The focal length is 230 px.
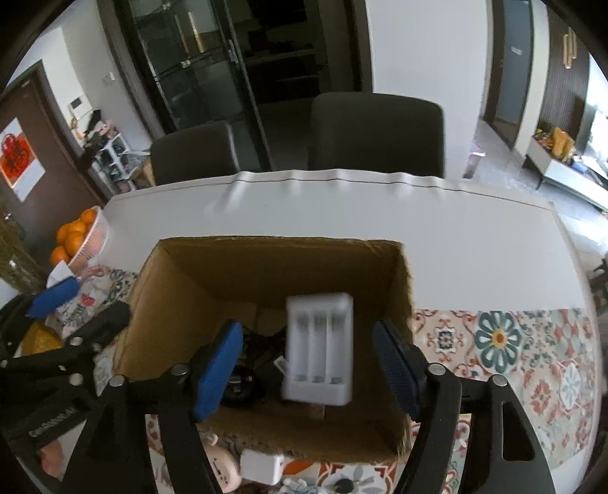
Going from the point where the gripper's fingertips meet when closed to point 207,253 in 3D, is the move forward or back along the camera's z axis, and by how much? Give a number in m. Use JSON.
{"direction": "forward", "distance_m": 0.082}

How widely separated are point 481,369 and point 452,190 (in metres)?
0.35

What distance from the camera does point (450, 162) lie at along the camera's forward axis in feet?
3.77

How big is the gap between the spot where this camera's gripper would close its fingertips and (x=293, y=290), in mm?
116

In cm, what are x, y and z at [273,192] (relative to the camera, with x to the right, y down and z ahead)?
(-7.1, -14.2, 46.4)

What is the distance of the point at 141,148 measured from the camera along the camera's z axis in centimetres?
138.6

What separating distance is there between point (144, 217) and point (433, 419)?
68.8cm

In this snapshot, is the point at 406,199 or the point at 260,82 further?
the point at 260,82

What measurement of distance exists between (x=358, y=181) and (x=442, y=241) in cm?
20.3

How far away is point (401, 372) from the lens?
0.228 feet

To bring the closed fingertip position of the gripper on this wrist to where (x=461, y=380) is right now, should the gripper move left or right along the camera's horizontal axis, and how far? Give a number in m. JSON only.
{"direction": "right", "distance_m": 0.050}

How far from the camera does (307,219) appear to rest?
404 millimetres

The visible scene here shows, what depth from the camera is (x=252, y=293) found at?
27.2 centimetres

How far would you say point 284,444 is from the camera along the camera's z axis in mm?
107

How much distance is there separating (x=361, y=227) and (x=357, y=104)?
0.38 m

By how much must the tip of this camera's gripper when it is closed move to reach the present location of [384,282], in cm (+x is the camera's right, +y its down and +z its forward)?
(6.8, -1.8, 7.3)

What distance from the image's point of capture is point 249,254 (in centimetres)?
20.0

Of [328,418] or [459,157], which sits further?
[459,157]

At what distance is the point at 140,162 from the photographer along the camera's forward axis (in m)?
1.34

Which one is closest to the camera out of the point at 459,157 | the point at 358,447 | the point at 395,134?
the point at 358,447

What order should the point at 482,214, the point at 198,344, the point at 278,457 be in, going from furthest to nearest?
the point at 482,214
the point at 198,344
the point at 278,457

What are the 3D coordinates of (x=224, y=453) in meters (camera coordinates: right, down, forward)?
(-0.095, 0.220, 0.188)

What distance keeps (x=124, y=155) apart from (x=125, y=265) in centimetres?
163.9

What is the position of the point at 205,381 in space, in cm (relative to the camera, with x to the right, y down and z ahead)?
(-3.6, 4.2, 7.0)

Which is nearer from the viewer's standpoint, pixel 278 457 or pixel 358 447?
pixel 358 447

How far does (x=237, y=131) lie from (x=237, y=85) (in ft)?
1.24

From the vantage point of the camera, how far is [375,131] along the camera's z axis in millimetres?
527
